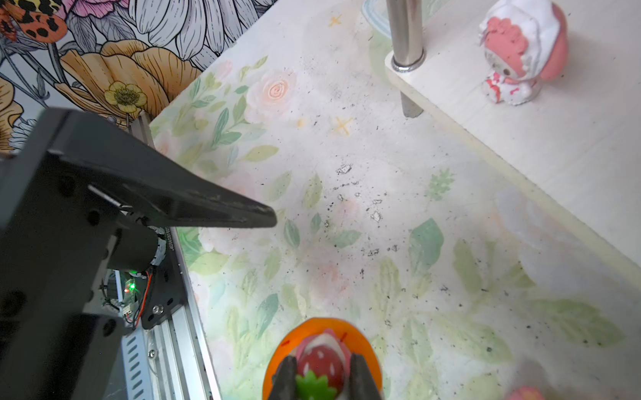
[request] Does pixel [628, 206] sit beyond the 300 millimetres mark from the camera?
a. No
b. Yes
[reply] a
[request] camera to pixel [450, 92] distance pls
a. 220 millimetres
b. 769 millimetres
c. 411 millimetres
d. 118 millimetres
[reply] a
[request] Is pixel [569, 313] more than 400 millimetres from where the picture was taken?
a. No
b. Yes
[reply] a
[request] In this photo, does pixel [131, 46] lie less than 300 millimetres from the point the shot was taken from?
a. Yes
b. No
[reply] b
[request] What distance is there between pixel [450, 92] and pixel [579, 109]?
a. 83 millimetres
b. 355 millimetres
c. 40 millimetres
d. 172 millimetres
[reply] a
[request] whats closer to the camera pixel [579, 109] or pixel [44, 272]
a. pixel [579, 109]
b. pixel [44, 272]
[reply] b
[request] What distance is pixel [474, 396] from the camera at?
a. 124 millimetres
b. 280 millimetres
c. 187 millimetres
d. 420 millimetres
[reply] c
[request] How far is pixel [569, 313] located from pixel [628, 206]?
a. 56 millimetres
b. 85 millimetres
[reply] b
